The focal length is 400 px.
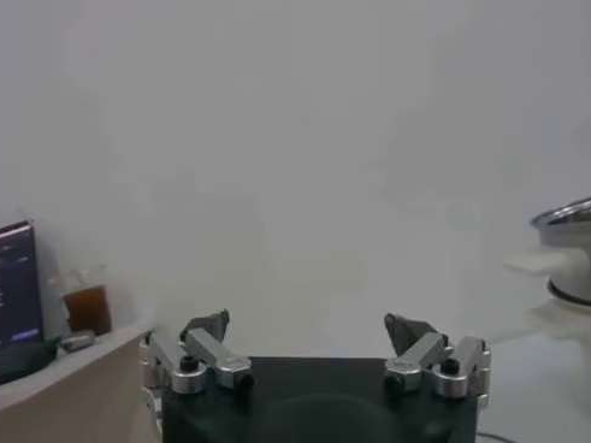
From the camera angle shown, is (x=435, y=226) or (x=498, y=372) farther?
(x=435, y=226)

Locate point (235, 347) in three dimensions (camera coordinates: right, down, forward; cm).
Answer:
(-11.7, 24.2, 76.3)

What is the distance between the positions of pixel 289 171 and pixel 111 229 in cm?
37.7

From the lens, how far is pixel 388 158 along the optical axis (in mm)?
721

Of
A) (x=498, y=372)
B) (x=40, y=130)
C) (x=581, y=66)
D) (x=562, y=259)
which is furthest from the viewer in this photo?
(x=40, y=130)

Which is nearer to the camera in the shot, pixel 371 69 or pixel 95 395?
pixel 371 69

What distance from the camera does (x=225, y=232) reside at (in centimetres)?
76.1

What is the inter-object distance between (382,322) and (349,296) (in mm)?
75

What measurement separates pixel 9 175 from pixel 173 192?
36.2cm

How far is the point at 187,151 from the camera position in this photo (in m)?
0.766

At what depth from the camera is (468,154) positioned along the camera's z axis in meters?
0.704

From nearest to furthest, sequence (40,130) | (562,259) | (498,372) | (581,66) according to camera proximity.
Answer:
(562,259)
(498,372)
(581,66)
(40,130)

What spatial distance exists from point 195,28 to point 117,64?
17.3 cm

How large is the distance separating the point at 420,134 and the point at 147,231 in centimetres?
55.2

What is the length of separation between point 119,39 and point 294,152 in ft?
1.362

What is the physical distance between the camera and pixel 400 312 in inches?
28.49

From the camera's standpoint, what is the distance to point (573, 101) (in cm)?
68.1

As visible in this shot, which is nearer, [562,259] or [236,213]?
[562,259]

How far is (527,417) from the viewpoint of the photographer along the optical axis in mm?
459

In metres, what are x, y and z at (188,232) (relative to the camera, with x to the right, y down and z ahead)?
(-0.209, 0.022, 0.770)

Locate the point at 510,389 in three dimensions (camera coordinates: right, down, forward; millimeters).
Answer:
(291, 227, 532)

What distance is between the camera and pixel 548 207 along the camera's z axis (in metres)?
0.689

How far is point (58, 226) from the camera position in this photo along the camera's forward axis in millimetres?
801
